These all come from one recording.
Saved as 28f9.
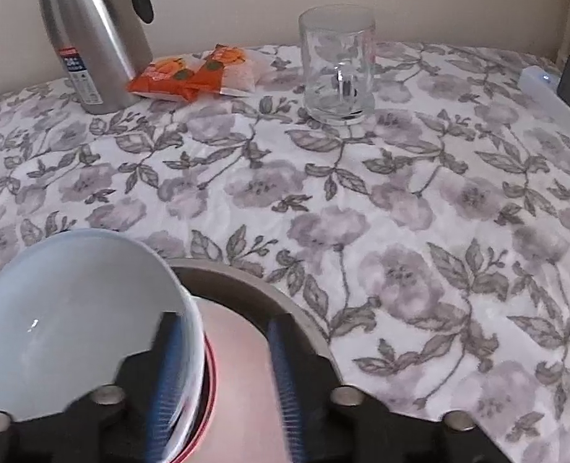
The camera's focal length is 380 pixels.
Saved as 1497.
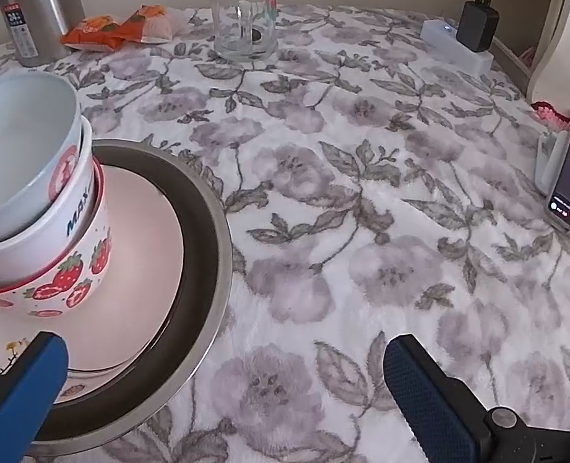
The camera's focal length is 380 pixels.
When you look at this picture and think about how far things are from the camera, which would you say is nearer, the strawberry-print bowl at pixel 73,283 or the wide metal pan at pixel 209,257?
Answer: the strawberry-print bowl
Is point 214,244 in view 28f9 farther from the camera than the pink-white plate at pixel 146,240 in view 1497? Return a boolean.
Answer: true
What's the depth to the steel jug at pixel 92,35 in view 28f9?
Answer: about 38.9 cm
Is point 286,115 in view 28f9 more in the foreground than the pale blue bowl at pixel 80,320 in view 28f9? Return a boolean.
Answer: false
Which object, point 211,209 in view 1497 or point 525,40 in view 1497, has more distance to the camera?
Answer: point 525,40 in view 1497
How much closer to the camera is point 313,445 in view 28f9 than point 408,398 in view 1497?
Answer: 2.7 cm
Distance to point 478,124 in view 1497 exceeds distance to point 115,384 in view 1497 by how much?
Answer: about 22.9 cm
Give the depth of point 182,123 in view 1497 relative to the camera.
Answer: about 36.8 cm
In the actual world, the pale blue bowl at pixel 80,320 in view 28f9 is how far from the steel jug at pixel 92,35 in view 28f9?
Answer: about 39.5 cm
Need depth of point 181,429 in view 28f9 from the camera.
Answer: about 13.2 cm
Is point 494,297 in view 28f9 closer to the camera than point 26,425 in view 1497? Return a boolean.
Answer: false
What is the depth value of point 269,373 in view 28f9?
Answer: about 21.4 cm
